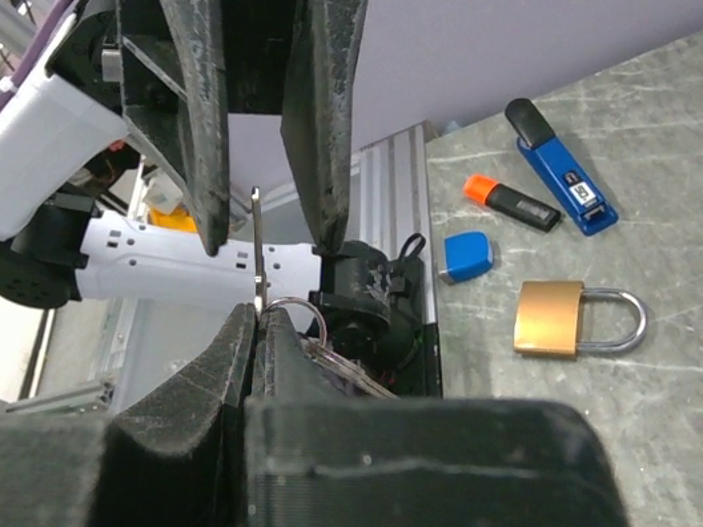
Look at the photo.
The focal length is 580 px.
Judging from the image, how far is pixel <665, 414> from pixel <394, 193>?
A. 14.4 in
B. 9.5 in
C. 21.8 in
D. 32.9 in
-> A. 14.4 in
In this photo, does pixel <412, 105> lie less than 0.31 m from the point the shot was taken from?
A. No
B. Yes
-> A. No
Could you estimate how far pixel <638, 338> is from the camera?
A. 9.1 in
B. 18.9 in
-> B. 18.9 in
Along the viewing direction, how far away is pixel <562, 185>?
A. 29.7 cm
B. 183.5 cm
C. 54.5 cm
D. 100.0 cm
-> C. 54.5 cm
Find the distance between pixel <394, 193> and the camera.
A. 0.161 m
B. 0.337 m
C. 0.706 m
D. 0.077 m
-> C. 0.706 m
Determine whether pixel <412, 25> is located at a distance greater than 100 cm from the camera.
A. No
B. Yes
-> A. No
